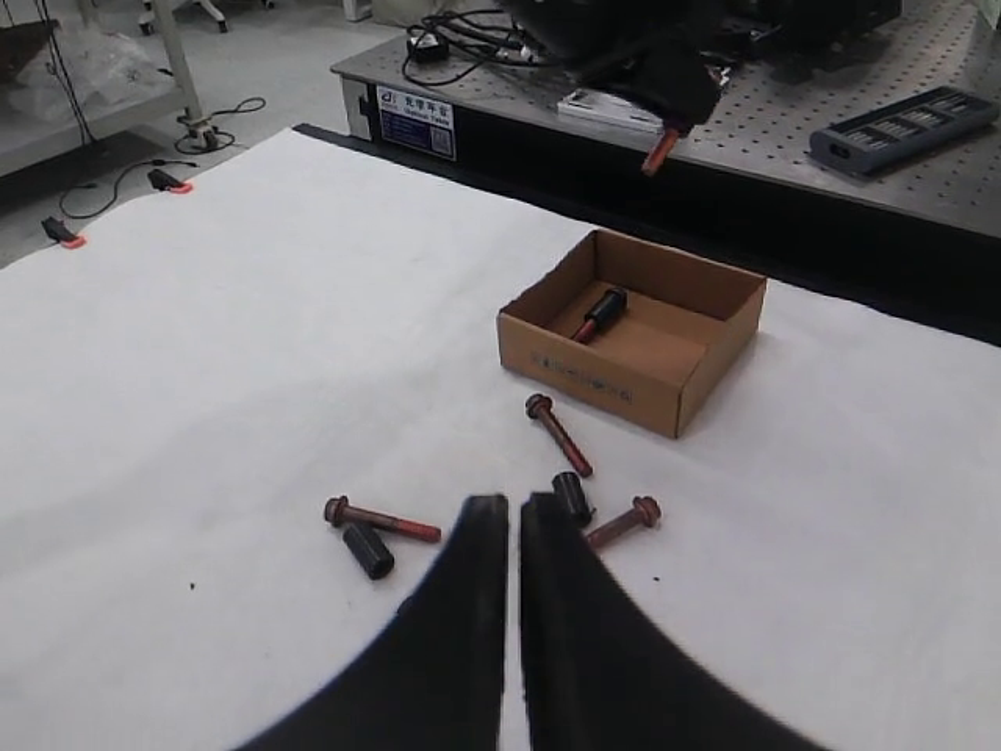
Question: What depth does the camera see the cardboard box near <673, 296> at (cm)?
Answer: about 62.2 cm

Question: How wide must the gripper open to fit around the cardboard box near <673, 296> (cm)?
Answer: about 15.6 cm

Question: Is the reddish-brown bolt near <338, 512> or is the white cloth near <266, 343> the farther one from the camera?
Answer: the white cloth

